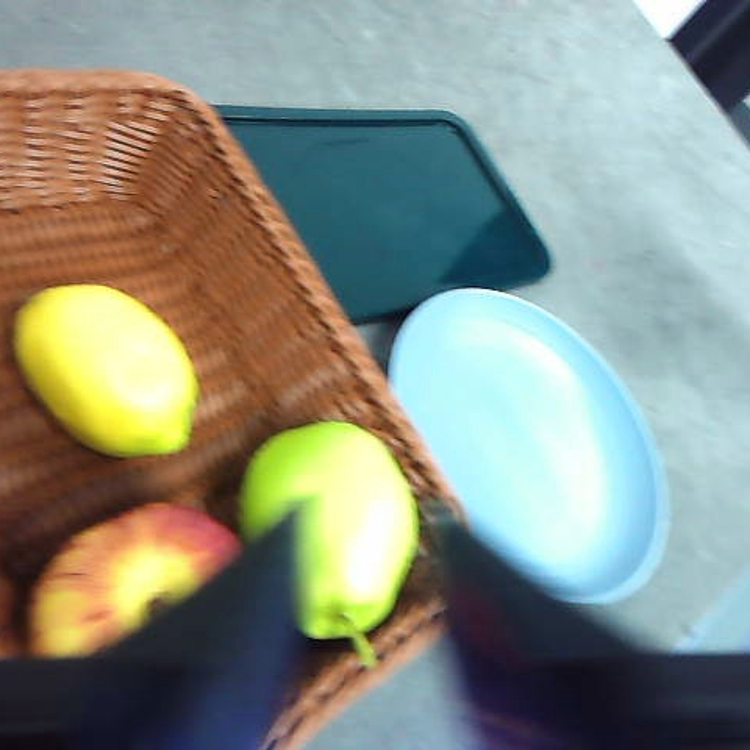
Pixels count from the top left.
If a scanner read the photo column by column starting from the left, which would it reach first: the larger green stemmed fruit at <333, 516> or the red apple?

the red apple

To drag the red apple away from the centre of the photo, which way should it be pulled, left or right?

left

